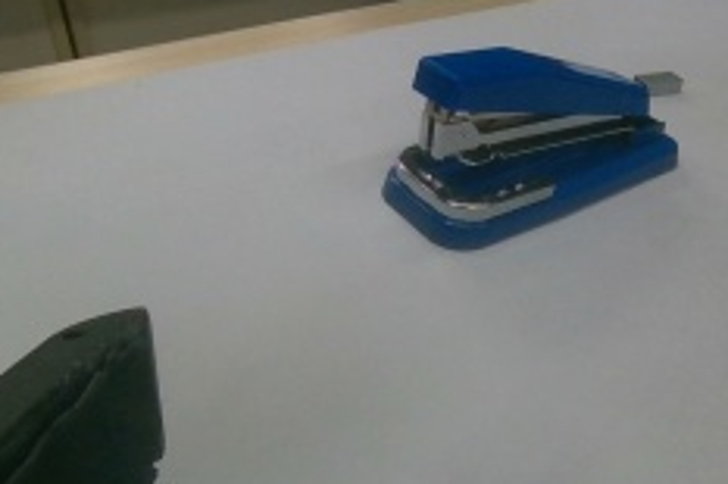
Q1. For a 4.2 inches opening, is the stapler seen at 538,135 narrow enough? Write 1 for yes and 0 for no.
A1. 1

